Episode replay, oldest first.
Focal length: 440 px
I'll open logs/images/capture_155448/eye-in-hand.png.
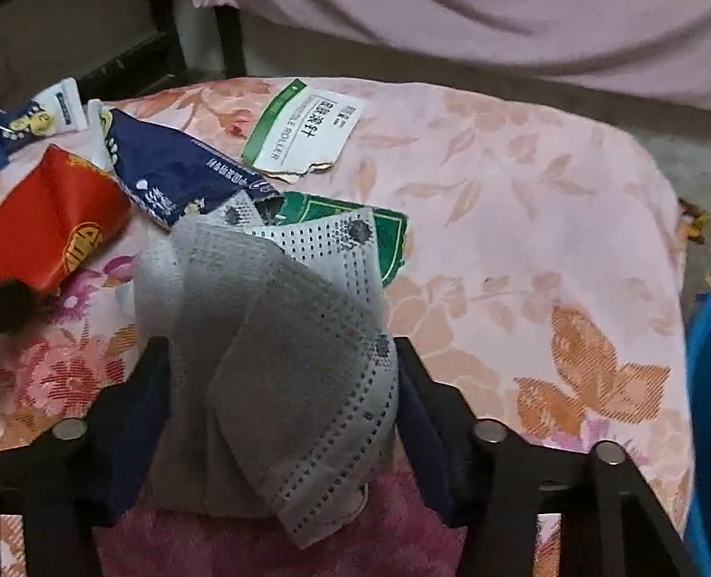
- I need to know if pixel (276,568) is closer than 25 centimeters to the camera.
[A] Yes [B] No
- A
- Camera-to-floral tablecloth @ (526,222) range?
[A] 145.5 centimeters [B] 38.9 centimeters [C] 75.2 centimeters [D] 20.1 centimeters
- D
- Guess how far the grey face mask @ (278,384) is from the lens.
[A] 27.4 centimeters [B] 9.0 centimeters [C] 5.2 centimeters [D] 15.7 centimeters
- B
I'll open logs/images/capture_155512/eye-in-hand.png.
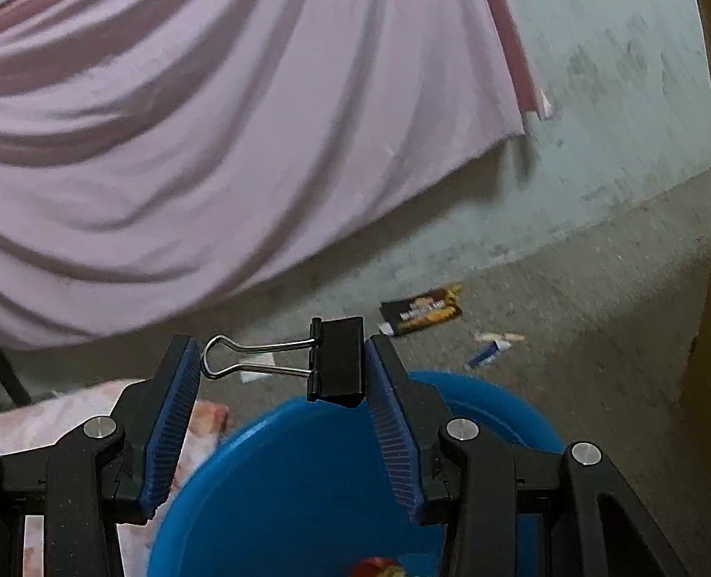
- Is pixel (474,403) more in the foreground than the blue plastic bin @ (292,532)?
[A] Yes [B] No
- A
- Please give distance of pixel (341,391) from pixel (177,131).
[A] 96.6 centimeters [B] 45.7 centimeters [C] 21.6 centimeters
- A
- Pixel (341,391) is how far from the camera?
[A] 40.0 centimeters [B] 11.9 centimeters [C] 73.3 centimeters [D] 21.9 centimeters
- B
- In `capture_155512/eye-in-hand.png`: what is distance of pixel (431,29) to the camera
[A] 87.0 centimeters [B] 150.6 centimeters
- A
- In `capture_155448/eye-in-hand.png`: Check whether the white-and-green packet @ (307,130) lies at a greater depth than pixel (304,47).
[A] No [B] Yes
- A
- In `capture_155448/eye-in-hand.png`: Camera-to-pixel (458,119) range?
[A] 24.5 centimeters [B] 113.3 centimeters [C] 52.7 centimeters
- A
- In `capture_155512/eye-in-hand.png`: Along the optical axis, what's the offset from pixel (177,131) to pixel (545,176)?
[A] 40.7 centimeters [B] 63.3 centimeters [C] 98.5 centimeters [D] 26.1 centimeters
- D
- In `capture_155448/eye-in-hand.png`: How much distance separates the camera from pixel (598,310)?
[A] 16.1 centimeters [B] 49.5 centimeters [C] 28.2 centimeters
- A
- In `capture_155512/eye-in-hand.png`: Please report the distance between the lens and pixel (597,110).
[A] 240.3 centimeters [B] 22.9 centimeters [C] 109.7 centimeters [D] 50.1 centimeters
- C
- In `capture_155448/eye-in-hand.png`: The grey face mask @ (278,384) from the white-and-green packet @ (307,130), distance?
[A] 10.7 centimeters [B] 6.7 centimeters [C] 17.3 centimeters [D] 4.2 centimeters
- C
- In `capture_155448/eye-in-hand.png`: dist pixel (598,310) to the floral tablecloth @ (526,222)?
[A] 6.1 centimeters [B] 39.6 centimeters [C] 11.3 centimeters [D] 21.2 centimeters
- A
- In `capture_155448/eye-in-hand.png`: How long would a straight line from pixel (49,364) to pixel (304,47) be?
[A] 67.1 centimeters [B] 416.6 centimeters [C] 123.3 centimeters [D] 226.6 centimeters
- C
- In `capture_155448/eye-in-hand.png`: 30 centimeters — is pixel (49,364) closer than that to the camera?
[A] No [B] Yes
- B
